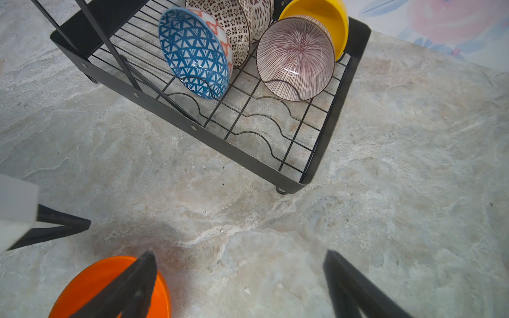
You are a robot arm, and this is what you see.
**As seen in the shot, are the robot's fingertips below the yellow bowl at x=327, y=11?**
Yes

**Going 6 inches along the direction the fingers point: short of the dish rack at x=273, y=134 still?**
Yes

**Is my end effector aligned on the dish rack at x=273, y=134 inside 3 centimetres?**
No

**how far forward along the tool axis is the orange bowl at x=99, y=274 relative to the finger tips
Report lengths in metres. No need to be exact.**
0.05

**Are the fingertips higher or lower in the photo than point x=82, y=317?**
Higher

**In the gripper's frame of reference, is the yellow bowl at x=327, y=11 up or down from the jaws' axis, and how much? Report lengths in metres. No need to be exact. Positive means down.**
-0.15

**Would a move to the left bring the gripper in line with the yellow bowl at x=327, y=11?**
No

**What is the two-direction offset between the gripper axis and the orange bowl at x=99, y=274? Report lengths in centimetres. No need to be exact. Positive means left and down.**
(14, 10)

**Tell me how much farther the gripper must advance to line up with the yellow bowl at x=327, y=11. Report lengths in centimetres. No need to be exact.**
24

